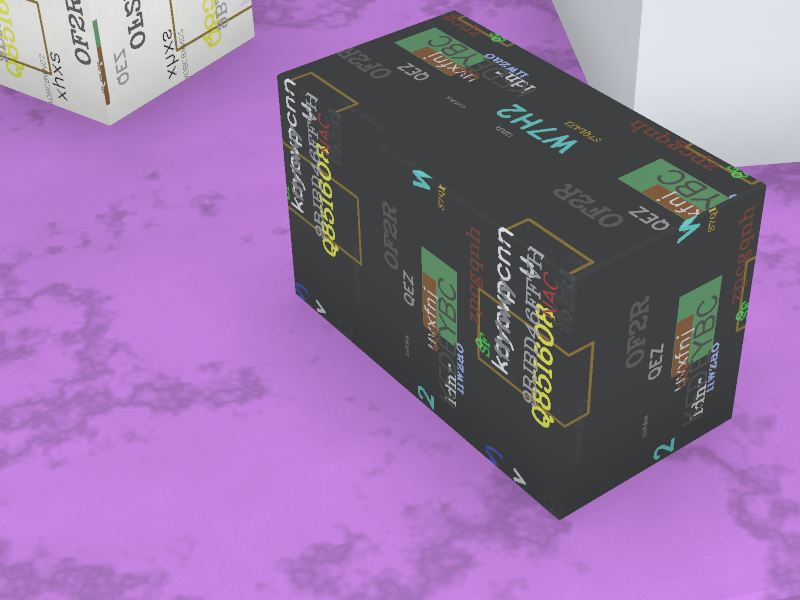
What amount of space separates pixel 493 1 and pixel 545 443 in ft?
0.986

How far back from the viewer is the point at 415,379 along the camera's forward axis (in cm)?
41.4

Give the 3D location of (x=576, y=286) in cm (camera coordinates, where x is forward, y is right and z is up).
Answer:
(33.3, 4.0, 0.3)

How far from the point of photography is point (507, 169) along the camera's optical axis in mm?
368

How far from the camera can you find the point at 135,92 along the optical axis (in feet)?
1.804

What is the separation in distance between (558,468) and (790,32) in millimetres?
195

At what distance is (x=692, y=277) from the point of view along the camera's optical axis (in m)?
0.360

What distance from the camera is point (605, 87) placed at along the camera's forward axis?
1.748ft

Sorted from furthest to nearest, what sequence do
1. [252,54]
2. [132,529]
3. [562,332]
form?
[252,54], [132,529], [562,332]

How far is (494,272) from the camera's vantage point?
35.7cm

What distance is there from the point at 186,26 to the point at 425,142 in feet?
0.698

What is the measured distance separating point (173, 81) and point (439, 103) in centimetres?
20.0

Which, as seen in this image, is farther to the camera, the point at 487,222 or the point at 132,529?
the point at 132,529

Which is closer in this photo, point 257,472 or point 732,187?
point 732,187

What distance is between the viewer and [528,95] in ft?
1.303

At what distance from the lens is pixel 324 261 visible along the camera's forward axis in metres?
0.432

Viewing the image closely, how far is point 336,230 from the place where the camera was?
1.372 feet

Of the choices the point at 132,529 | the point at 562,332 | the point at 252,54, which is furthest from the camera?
the point at 252,54

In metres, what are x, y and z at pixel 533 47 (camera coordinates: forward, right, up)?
(0.587, 0.054, 0.102)

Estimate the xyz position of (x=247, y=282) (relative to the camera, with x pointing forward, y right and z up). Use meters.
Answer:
(0.465, -0.049, 0.006)

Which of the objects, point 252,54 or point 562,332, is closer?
point 562,332

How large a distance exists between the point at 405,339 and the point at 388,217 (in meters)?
0.039

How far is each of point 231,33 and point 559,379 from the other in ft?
0.940
